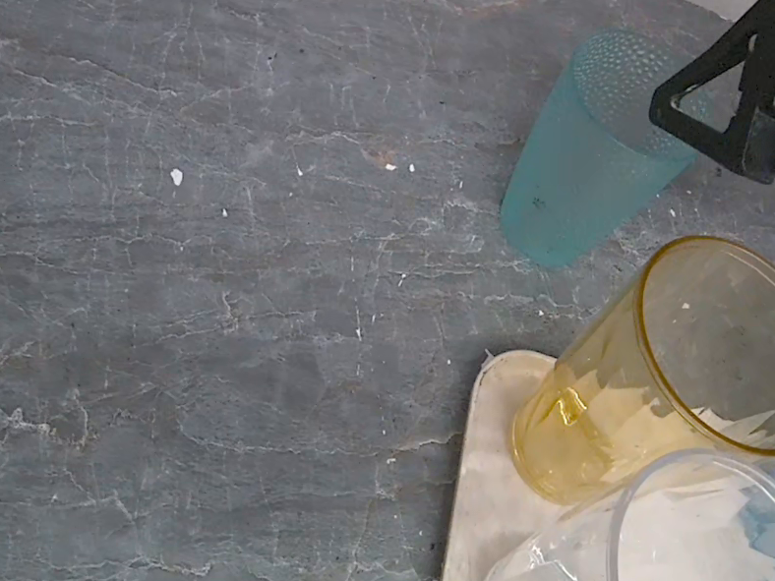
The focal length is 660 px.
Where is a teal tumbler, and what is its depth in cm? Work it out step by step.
Location: (596, 166)
Edge pixels: (536, 119), (662, 189)
Span in the image = sqrt((662 - 536)**2 + (189 - 119)**2) = 144 px
Actual span ~ 7.1 cm
Distance = focal length * actual span / span in the image = 660 * 7.1 / 144 = 32.5 cm
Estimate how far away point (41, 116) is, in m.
0.37
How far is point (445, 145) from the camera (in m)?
0.43
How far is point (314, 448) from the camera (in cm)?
33.6
